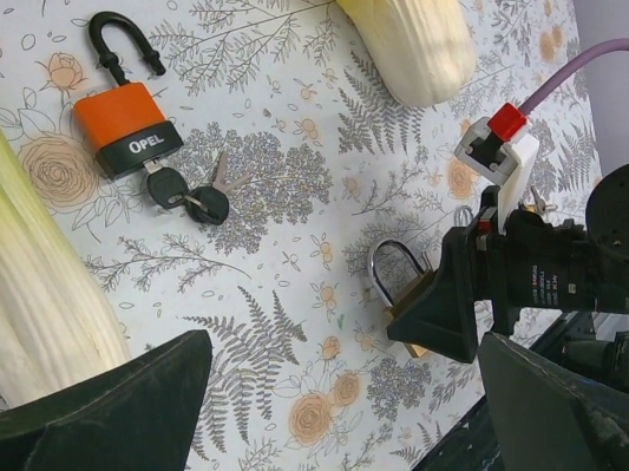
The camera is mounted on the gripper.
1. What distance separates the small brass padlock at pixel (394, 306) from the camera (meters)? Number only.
0.388
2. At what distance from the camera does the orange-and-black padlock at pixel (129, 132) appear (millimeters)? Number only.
252
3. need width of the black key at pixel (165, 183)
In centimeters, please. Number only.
2.2
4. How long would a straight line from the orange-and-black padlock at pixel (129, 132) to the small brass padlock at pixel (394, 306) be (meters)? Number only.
0.232
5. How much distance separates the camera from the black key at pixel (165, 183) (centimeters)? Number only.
27.2
